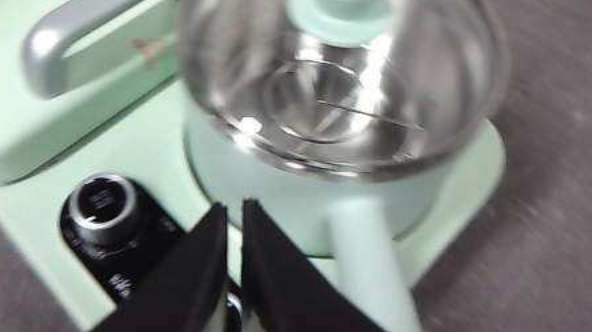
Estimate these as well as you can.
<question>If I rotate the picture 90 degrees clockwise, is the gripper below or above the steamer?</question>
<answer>above</answer>
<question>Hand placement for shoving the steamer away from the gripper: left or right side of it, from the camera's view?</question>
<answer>left</answer>
